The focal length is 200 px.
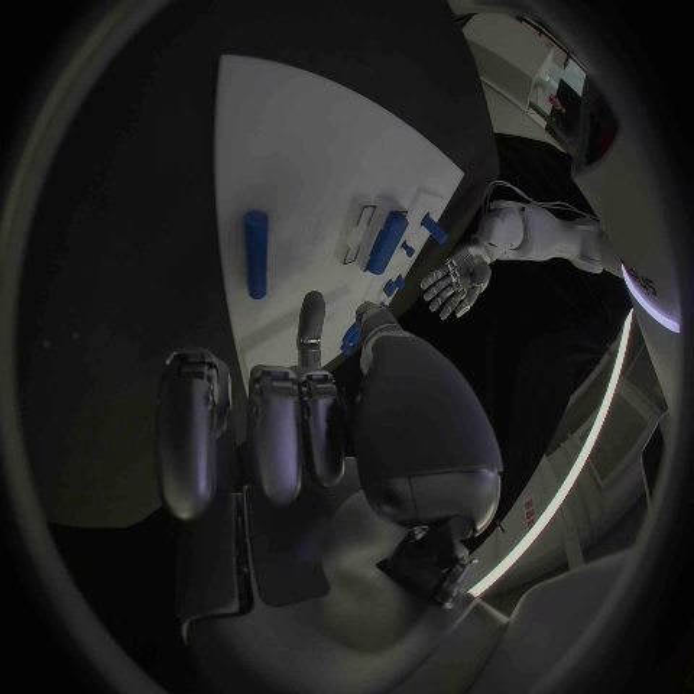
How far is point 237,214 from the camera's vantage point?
0.302 feet

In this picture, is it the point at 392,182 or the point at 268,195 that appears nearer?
the point at 268,195

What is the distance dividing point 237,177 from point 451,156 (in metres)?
0.290

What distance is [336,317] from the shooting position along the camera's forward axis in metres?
0.294

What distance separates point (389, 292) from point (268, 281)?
0.256m

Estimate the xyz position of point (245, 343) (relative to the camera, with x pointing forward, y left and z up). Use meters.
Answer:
(0.175, 0.094, 0.003)

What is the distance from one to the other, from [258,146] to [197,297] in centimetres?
8.5

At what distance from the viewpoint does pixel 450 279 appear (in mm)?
413

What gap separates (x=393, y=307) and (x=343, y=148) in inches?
20.37

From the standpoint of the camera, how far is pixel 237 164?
2.85 inches

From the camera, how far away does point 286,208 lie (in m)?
0.112

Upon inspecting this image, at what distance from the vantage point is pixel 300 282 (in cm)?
17.6

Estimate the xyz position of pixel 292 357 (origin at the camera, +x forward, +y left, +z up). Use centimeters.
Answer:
(26.5, 6.9, -1.2)

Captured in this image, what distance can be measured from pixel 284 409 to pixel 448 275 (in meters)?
0.471

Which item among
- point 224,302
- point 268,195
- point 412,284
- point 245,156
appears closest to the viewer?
point 245,156

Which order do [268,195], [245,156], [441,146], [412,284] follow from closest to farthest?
[245,156] < [268,195] < [441,146] < [412,284]

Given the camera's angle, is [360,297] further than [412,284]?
No

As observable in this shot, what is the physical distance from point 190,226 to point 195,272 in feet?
0.087

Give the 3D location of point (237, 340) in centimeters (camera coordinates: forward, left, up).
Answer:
(16.5, 9.6, 0.5)

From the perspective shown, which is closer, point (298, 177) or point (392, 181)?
point (298, 177)

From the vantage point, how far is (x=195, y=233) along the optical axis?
0.272 ft

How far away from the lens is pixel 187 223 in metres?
0.075

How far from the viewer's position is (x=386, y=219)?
17.0 centimetres
